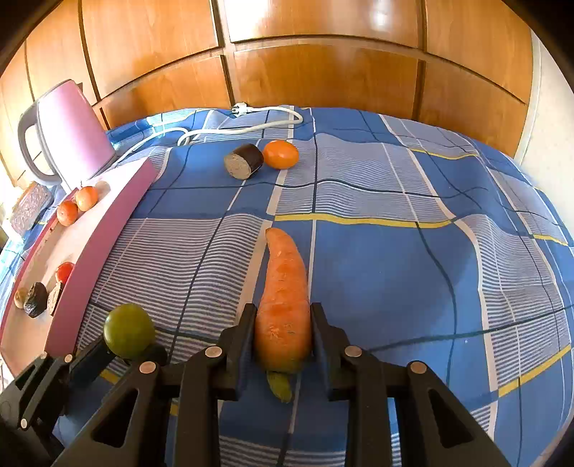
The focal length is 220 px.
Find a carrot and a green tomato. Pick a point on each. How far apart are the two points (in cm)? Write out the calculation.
Carrot: pixel (282, 336), depth ~ 9.4 cm
Green tomato: pixel (128, 328), depth ~ 9.4 cm
Gap in the image plane ~ 8.4 cm
Depth gap = 9.4 - 9.4 = 0.0 cm
Straight-line distance = sqrt(gap in the image plane**2 + depth gap**2) = sqrt(8.4**2 + 0.0**2) = 8.4 cm
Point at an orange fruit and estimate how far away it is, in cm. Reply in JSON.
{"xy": [280, 155], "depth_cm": 22.0}
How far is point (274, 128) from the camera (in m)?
0.30
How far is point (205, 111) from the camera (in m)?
0.37
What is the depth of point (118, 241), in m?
0.18
